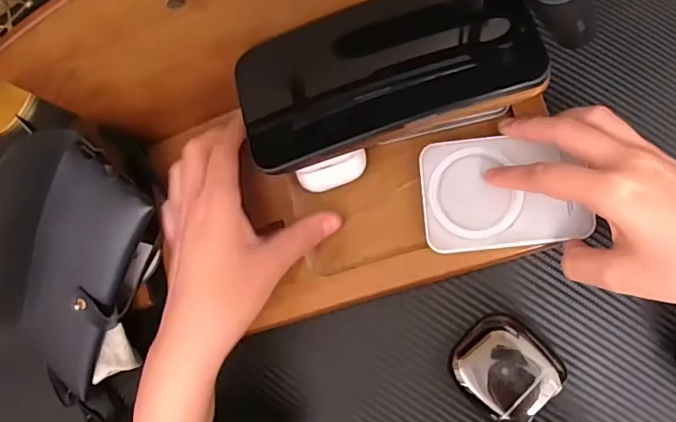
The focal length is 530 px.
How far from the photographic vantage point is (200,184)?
0.291 metres

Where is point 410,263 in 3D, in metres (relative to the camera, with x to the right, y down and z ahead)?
(0.042, 0.031, 0.308)

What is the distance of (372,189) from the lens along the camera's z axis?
32.3cm

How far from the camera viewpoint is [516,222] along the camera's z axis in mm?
278

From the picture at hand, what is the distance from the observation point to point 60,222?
0.290 metres

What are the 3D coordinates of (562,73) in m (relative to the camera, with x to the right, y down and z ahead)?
(0.142, -0.094, 0.318)

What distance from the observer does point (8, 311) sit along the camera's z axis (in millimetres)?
315

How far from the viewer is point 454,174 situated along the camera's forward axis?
11.48 inches

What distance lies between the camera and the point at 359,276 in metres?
0.315

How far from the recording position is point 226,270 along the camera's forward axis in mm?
270

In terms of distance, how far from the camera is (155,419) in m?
0.260
